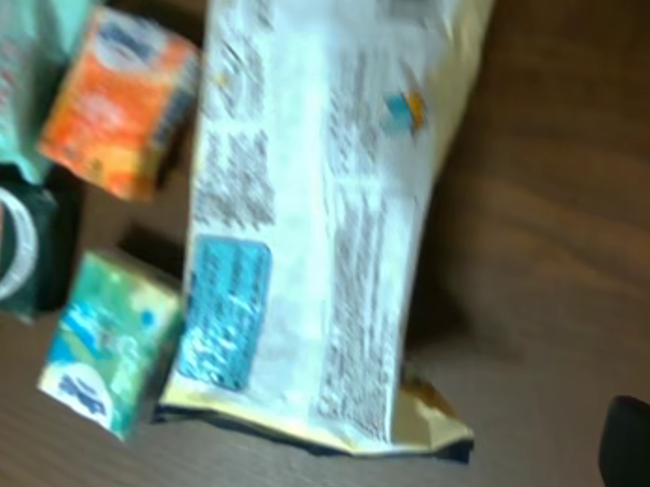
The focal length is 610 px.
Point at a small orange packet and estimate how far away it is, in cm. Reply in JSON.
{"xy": [122, 105], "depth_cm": 25.8}
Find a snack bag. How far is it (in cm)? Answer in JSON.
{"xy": [122, 320], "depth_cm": 26.7}
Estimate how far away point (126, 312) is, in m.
0.266
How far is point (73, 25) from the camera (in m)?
0.274
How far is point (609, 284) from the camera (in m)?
0.236
